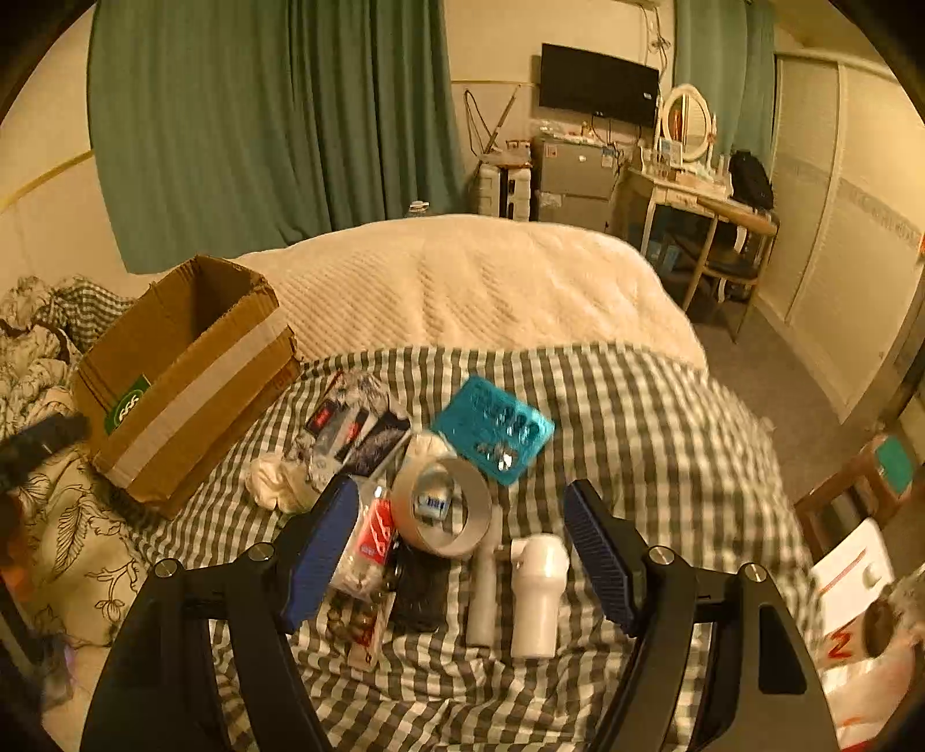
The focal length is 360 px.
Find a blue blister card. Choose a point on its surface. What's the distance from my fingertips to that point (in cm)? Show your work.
Where the fingertips would meet: pixel (466, 484), depth ≈ 12.9 cm
Blue blister card: pixel (486, 424), depth ≈ 31.7 cm
Ahead = object depth - fingertip depth = 31.7 - 12.9 = 18.8 cm
Right of the fingertips ≈ 2.0 cm
Down from the fingertips ≈ -0.3 cm
Total distance = sqrt(ahead^2 + right^2 + down^2) = sqrt(18.8^2 + 2.0^2 + (-0.3)^2) = 18.9 cm
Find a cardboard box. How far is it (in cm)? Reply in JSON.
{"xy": [210, 338], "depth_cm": 28.1}
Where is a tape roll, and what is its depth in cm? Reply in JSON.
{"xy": [457, 471], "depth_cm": 30.2}
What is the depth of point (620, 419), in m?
0.273
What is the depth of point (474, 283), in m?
0.485
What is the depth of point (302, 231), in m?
1.950
